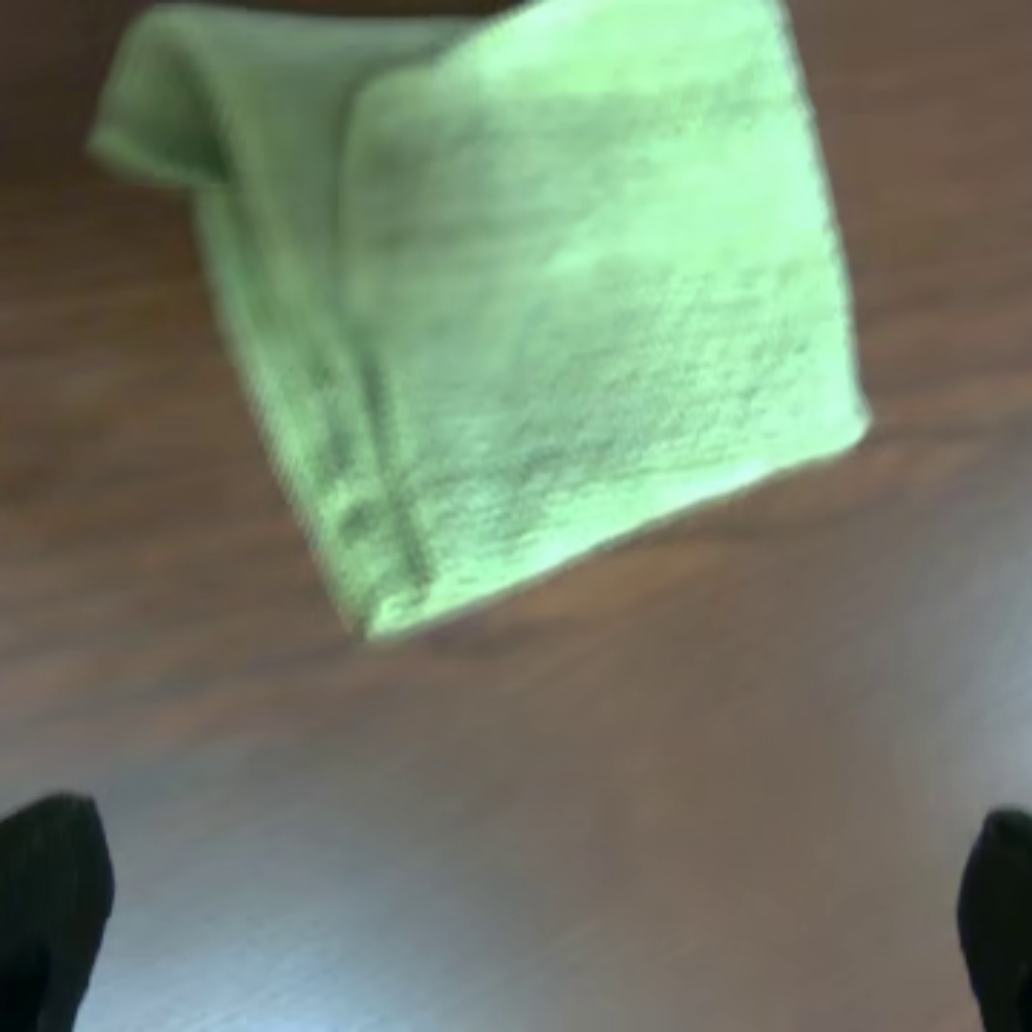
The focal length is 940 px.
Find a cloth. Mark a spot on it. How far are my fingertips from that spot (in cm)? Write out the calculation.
Where the fingertips would meet: at (520, 847), depth ≈ 9.5 cm
Cloth: at (526, 268), depth ≈ 19.9 cm
Forward = object depth - fingertip depth = 19.9 - 9.5 = 10.4 cm
Right of the fingertips ≈ 0.0 cm
Down from the fingertips ≈ -8.7 cm
Straight-line distance = √(forward² + right² + down²) = √(10.4² + 0.0² + (-8.7)²) = 13.6 cm
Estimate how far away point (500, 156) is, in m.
0.186
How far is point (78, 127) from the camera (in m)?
0.199
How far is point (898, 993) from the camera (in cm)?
28.8
